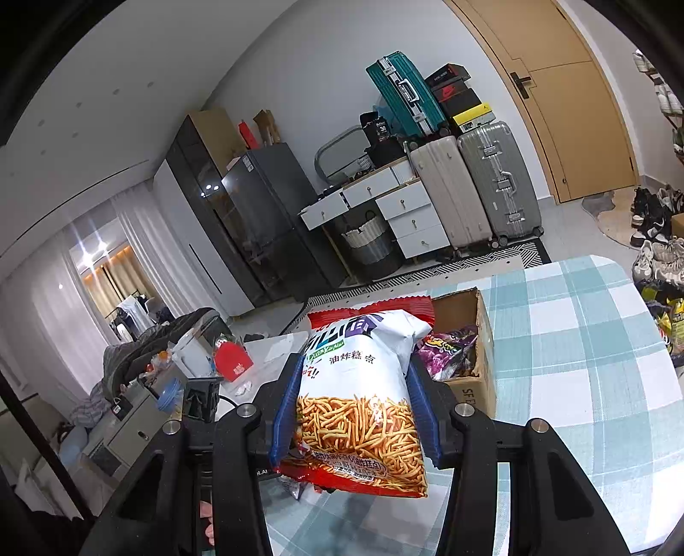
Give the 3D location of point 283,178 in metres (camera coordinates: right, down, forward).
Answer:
(-0.618, -1.044, 2.091)

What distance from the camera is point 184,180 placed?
241.3 centimetres

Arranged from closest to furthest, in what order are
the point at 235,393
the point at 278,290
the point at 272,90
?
the point at 235,393, the point at 272,90, the point at 278,290

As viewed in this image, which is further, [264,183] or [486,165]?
[264,183]

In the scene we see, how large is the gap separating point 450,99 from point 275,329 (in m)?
2.359

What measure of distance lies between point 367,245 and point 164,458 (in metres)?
1.962

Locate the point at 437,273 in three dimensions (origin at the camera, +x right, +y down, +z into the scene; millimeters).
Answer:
(544, -152, 1658)

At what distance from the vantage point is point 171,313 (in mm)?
3172

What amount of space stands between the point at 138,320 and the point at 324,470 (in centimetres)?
507.5

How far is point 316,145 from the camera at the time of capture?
2105 mm

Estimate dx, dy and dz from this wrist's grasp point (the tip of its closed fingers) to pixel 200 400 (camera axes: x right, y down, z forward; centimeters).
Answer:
(-14.4, 6.0, 7.1)

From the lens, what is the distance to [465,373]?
0.223 metres

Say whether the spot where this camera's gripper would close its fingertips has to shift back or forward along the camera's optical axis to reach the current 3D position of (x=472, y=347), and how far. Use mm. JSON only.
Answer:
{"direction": "forward", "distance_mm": 105}

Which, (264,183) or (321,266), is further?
(321,266)

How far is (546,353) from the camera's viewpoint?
273 millimetres

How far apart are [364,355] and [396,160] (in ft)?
5.645

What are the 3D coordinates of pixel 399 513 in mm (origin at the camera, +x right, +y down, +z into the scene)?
(48, 228, 203)

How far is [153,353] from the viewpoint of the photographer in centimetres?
131.0

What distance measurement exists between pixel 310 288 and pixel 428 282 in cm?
121.6

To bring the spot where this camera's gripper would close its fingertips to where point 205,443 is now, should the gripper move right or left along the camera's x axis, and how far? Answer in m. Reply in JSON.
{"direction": "left", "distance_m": 0.049}

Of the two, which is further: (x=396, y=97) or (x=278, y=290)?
(x=278, y=290)

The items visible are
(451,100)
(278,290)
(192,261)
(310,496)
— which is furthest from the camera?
(192,261)

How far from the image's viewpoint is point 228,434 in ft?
0.215

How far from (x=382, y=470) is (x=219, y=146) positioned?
9.709 feet

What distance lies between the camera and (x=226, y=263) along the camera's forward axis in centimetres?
290.2

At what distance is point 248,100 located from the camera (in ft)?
6.635

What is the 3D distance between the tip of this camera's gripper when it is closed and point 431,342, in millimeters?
163
